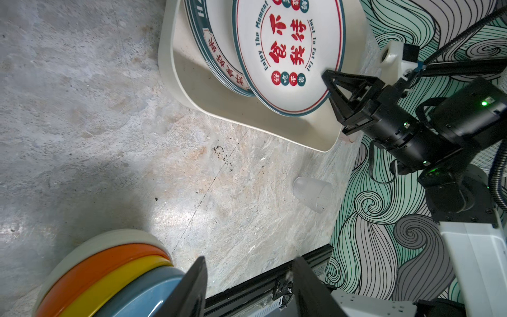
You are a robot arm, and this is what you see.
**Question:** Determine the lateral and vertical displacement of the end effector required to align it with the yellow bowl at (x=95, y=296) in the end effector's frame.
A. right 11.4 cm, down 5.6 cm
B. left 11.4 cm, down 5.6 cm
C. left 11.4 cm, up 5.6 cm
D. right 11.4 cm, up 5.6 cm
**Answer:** B. left 11.4 cm, down 5.6 cm

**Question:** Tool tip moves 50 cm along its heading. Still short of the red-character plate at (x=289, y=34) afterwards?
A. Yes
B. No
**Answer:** B. No

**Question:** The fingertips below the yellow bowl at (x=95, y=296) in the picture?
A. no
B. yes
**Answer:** A. no

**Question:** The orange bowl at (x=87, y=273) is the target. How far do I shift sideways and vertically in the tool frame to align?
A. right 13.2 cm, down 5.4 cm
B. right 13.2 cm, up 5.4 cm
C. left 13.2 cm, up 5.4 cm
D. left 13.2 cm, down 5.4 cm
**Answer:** D. left 13.2 cm, down 5.4 cm

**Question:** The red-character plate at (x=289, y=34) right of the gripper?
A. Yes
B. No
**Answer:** A. Yes

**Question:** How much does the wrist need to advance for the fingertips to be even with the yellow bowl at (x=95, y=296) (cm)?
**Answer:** 1.7 cm.

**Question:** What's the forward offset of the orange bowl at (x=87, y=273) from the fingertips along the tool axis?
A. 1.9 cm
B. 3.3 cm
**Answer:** B. 3.3 cm

